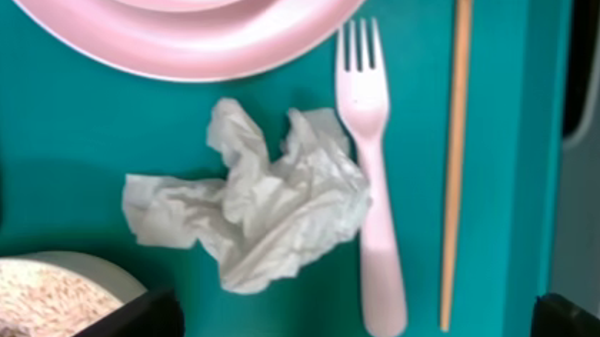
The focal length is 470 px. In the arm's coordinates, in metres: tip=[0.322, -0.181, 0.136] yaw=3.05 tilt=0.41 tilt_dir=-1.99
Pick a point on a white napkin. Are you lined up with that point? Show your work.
White napkin: at (269, 219)
Spot straight below the gripper: (322, 214)
Offset right in the picture ≈ -0.022 m
Offset up in the picture ≈ -0.002 m
Picture right, in the arm's axes = (cos(yaw), sin(yaw)) = (cos(3.05), sin(3.05)) = (-0.996, 0.091)
Picture up, in the arm's axes = (-sin(yaw), cos(yaw)) = (-0.091, -0.996)
Move = offset right * picture right + offset up * picture up = -0.022 * (-0.996, 0.091) + (-0.002) * (-0.091, -0.996) = (0.022, 0.000) m
Goal = tip + move = (0.322, -0.181) + (0.022, 0.000) = (0.344, -0.181) m
Length of the move = sqrt(0.022^2 + 0.000^2) = 0.022 m
Lined up (within 0.02 m)? 0.022 >= 0.02, so no
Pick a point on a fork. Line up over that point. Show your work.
Fork: at (362, 87)
Spot straight below the gripper: (322, 214)
Offset right in the picture ≈ 0.020 m
Offset up in the picture ≈ 0.054 m
Picture right, in the arm's axes = (cos(yaw), sin(yaw)) = (cos(3.05), sin(3.05)) = (-0.996, 0.091)
Picture up, in the arm's axes = (-sin(yaw), cos(yaw)) = (-0.091, -0.996)
Move = offset right * picture right + offset up * picture up = 0.020 * (-0.996, 0.091) + 0.054 * (-0.091, -0.996) = (-0.025, -0.052) m
Goal = tip + move = (0.322, -0.181) + (-0.025, -0.052) = (0.297, -0.233) m
Length of the move = sqrt((-0.025)^2 + (-0.052)^2) = 0.058 m
Lined up to begin with (within 0.02 m)? 0.058 >= 0.02, so no
